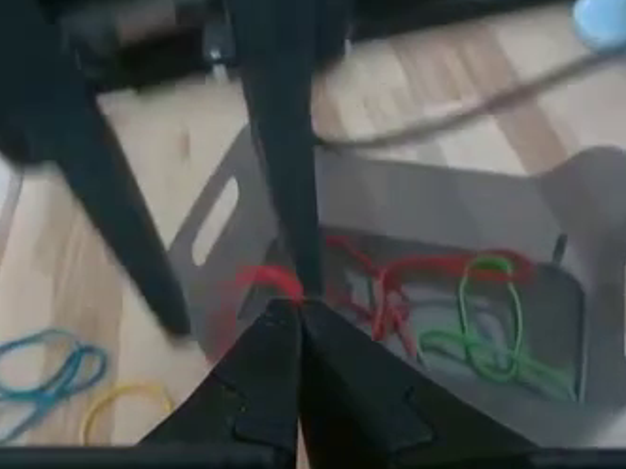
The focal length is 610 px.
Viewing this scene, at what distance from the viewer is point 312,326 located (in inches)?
3.67

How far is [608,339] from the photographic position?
322mm

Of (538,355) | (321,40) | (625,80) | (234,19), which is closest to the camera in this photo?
(234,19)

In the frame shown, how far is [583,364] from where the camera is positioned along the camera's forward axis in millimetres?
314

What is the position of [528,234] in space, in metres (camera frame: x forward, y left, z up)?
(0.357, -0.118, 0.000)

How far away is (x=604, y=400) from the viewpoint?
300 millimetres

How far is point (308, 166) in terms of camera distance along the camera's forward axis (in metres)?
0.121

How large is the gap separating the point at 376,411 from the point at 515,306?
28.8 centimetres

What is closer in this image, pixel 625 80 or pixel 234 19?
pixel 234 19

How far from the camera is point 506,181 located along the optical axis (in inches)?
12.97

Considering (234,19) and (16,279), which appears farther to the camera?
(16,279)

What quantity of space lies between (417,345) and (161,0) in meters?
0.234

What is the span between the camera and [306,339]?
0.090m

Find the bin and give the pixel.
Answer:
(519, 317)

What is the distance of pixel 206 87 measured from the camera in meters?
0.512

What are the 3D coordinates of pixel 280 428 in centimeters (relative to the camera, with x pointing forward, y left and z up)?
(6.3, 0.4, -2.0)

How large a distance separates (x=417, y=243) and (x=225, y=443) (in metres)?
0.321

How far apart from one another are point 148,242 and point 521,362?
0.812 feet
